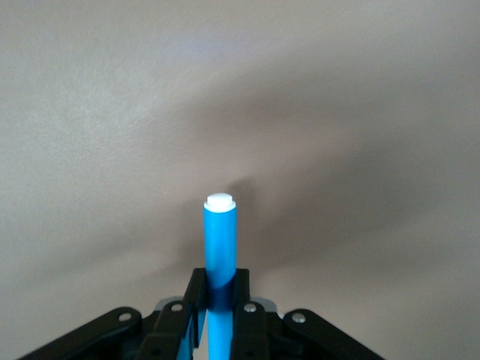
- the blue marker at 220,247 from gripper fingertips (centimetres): 3.8
